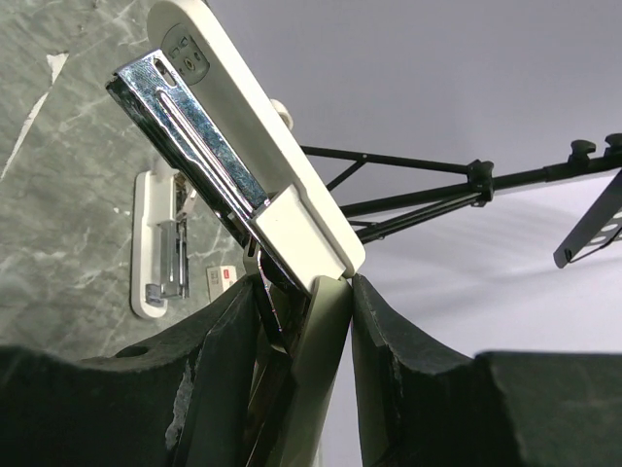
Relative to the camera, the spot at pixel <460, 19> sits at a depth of 530 mm.
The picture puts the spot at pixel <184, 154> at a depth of 105 mm.
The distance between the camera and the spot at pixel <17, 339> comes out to 171 mm.
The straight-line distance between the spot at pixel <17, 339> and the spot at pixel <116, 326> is 62 mm.
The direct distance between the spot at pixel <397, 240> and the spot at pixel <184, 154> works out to 760 mm.
